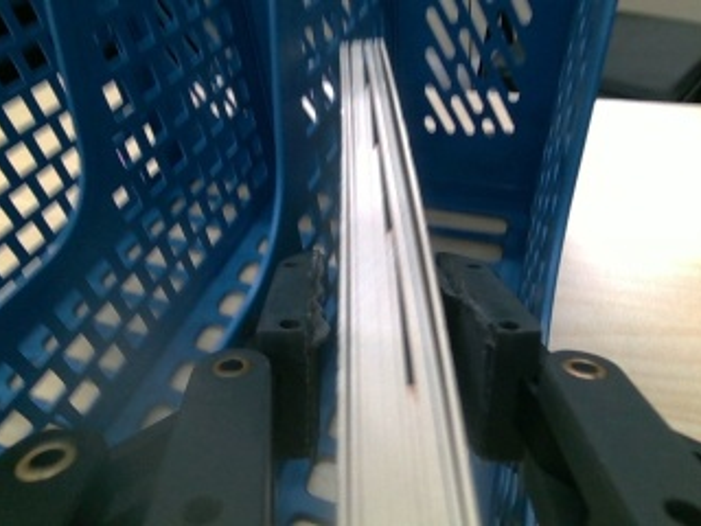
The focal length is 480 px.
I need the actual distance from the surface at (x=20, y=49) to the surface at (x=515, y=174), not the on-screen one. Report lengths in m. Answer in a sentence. The distance is about 0.262 m.
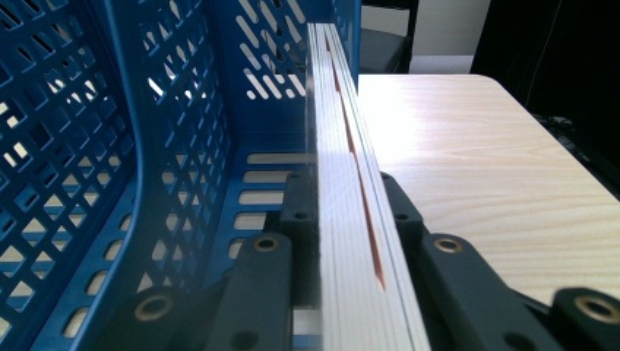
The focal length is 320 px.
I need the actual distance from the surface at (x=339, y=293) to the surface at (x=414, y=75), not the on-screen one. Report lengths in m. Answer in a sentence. The distance is about 0.409 m.
